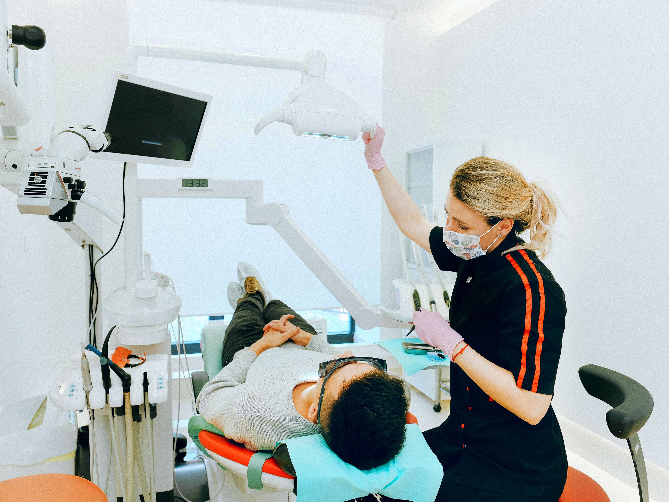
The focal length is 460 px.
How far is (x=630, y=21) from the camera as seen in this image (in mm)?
2194

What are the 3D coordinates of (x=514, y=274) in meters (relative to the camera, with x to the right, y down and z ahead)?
(0.46, 0.06, 1.17)

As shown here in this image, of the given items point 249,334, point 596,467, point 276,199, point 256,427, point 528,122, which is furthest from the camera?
point 276,199

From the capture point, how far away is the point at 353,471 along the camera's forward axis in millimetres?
1045

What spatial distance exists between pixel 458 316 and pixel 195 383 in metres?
1.09

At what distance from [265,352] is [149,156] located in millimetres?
801

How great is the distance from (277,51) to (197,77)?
63cm

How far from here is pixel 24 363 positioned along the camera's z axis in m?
2.23

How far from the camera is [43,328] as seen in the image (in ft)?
8.79

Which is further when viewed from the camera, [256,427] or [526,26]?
[526,26]

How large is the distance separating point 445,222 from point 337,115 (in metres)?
2.30

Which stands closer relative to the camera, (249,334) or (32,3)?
(249,334)

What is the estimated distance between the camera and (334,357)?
1.50 meters

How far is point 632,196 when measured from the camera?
2.20 metres

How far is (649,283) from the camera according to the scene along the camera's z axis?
2.12 m

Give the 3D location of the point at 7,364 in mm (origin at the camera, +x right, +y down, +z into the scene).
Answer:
(-1393, 483, 1980)

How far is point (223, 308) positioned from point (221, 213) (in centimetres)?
68

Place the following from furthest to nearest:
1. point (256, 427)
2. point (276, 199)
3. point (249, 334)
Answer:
point (276, 199)
point (249, 334)
point (256, 427)

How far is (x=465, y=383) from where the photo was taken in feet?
4.23

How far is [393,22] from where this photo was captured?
3660 millimetres

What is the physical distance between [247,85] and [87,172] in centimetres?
124

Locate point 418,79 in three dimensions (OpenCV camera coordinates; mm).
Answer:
(684, -1393, 3754)
